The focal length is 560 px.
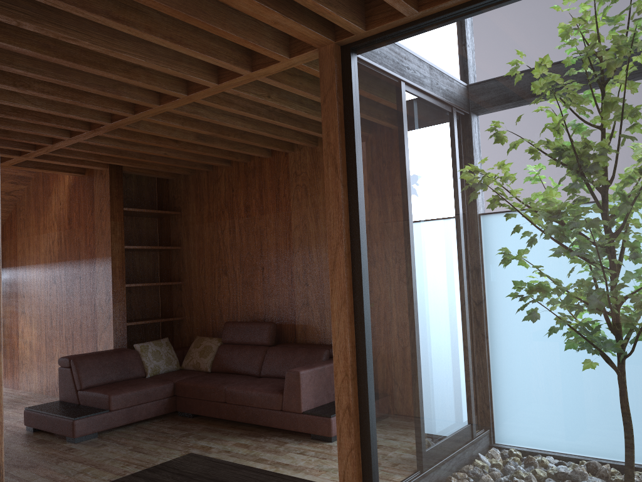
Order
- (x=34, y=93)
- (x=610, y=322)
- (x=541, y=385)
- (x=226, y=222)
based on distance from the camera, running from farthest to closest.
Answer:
(x=226, y=222) > (x=34, y=93) > (x=541, y=385) > (x=610, y=322)

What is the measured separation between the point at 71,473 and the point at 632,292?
10.8 ft

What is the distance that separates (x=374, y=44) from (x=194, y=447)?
114 inches

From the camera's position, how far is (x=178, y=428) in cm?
438

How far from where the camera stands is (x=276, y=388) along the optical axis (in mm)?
4209

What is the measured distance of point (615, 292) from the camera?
206cm

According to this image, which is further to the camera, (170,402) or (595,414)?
(170,402)

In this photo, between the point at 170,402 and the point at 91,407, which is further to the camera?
the point at 170,402

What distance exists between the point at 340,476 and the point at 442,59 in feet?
6.60

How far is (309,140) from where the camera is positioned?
484cm

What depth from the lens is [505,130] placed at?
2317 mm

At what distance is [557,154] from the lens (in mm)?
2190

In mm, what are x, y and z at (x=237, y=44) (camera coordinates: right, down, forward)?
(-502, -1085, 3029)

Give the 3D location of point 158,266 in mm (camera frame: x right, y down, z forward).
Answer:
(-1932, 250, 6274)

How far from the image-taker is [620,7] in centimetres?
206

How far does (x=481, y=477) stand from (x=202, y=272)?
13.3ft

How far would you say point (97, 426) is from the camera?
4236 mm

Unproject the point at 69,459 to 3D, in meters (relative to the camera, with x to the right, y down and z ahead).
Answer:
(-1.75, 1.44, 3.73)

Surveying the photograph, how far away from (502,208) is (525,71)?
0.56 m

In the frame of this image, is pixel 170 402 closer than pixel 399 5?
No

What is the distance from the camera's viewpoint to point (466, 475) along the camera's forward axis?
239 centimetres

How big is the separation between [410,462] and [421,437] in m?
0.13

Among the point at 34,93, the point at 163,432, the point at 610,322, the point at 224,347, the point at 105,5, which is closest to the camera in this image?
the point at 610,322
